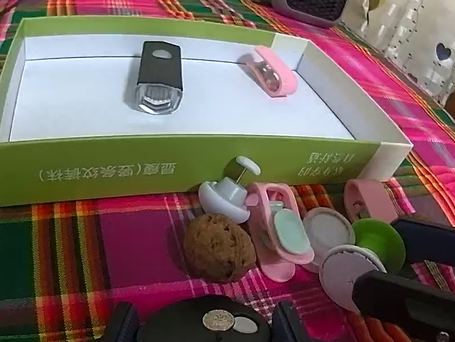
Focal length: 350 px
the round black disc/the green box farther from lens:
the green box
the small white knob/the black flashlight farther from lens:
the black flashlight
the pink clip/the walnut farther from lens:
the pink clip
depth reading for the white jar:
158 mm
